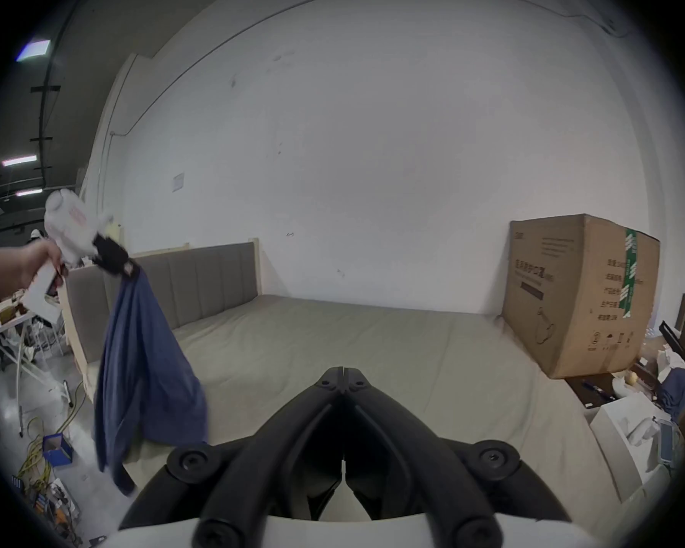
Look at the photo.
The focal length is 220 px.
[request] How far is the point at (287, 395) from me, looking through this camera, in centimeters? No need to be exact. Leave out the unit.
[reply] 47
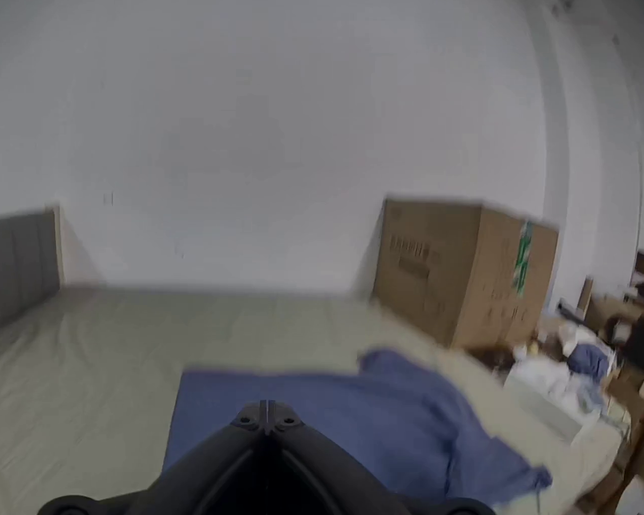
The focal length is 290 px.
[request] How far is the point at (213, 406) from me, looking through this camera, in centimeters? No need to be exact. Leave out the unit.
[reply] 47
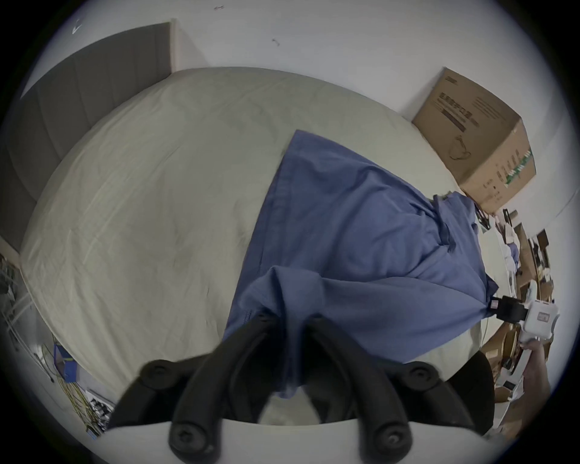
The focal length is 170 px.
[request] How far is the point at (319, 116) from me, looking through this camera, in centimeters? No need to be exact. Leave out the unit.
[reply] 36
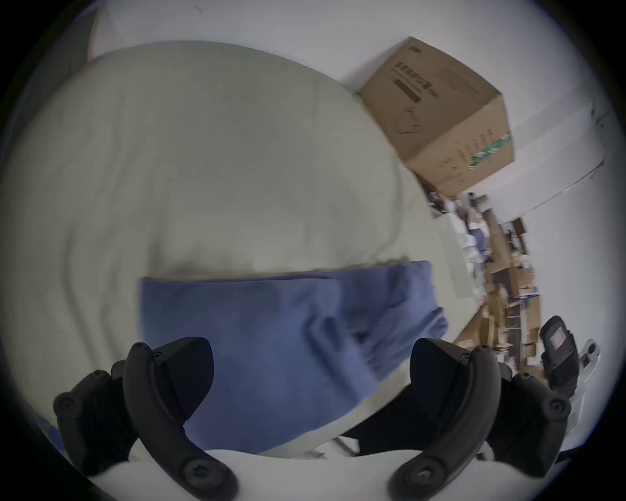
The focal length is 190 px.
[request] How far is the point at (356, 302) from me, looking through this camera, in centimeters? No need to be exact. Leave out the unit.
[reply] 23
